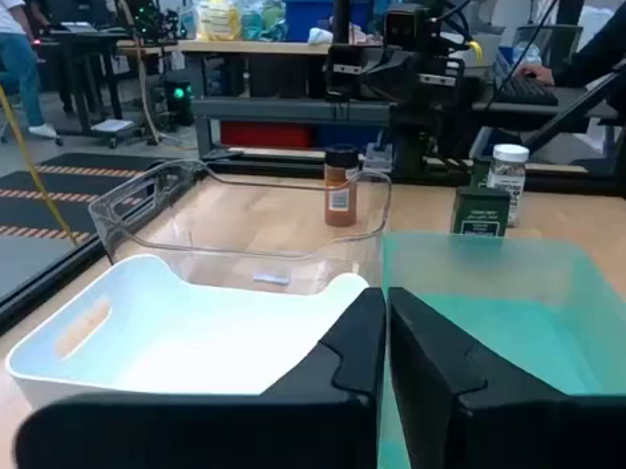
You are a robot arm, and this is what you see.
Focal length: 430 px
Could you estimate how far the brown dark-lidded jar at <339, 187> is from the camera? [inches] 22in
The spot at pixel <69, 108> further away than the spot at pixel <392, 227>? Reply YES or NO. YES
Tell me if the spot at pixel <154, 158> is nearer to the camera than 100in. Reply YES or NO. NO
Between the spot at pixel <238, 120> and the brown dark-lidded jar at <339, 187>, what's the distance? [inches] 80in
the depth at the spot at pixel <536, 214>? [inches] 25in
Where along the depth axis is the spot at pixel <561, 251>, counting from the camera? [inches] 15in
